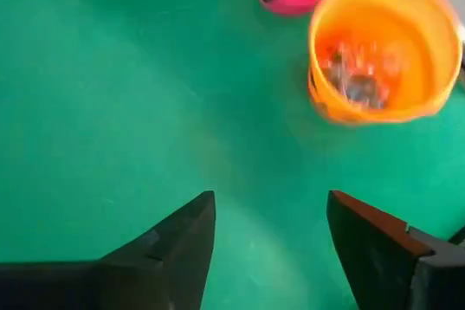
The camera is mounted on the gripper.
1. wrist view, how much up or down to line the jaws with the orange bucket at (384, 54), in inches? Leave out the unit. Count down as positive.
-2.0
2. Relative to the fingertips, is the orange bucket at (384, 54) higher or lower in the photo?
higher
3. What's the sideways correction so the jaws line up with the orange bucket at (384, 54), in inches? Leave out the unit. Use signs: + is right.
+5.8
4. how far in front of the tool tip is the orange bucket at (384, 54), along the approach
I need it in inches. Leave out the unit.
10.2
